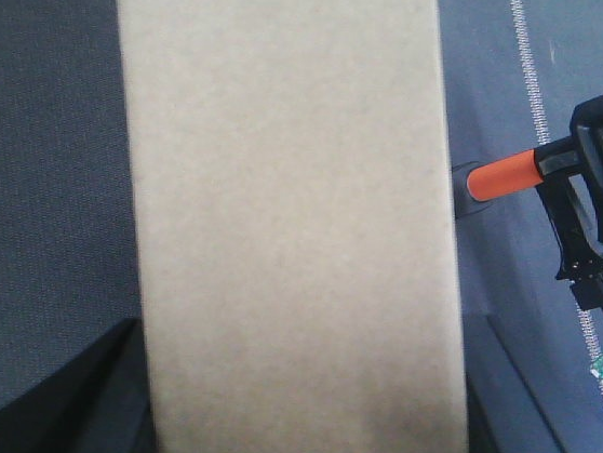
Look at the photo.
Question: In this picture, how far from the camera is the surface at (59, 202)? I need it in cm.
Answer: 26.6

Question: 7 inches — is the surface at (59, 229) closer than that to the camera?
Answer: no

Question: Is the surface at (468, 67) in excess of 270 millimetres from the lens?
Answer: yes

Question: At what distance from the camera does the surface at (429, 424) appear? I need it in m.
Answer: 0.075

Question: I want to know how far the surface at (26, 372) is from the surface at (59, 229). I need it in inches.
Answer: 2.6

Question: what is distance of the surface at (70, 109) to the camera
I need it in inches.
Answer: 10.9

